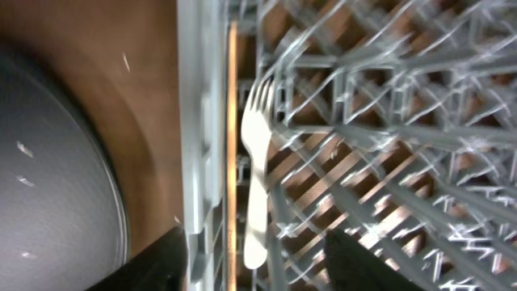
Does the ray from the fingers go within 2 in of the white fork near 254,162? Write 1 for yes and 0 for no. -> 1
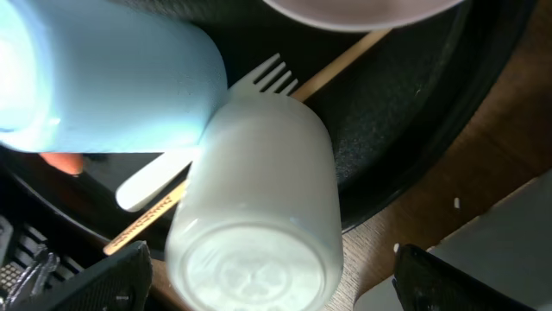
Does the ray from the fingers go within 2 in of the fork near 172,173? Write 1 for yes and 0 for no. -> 0
